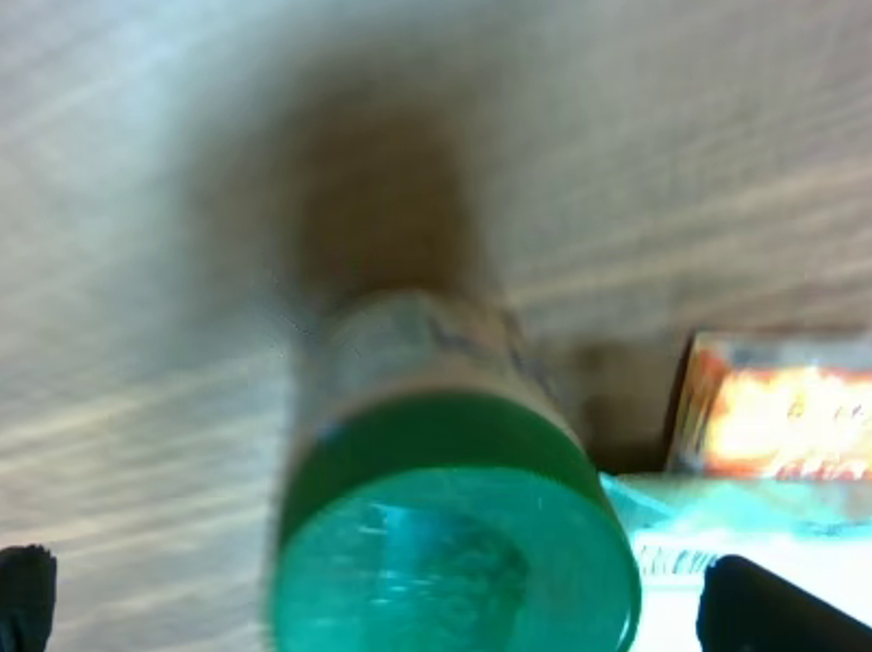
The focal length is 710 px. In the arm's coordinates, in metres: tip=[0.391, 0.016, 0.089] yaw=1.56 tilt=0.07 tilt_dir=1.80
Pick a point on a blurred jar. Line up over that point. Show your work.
Blurred jar: pixel (440, 561)
Spot straight below the gripper: (375, 547)
Offset right in the picture ≈ 0.010 m
Offset up in the picture ≈ -0.003 m
Picture right, in the arm's axes = (cos(yaw), sin(yaw)) = (cos(1.56), sin(1.56)) = (0.011, 1.000)
Picture up, in the arm's axes = (-sin(yaw), cos(yaw)) = (-1.000, 0.011)
Move = offset right × picture right + offset up × picture up = 0.010 × (0.011, 1.000) + (-0.003) × (-1.000, 0.011) = (0.003, 0.010) m
New position = tip + move = (0.391, 0.016) + (0.003, 0.010) = (0.394, 0.026) m
Distance to move = √(0.003² + 0.010²) = 0.010 m
Lined up to begin with (within 0.02 m)? 0.010 < 0.02, so yes
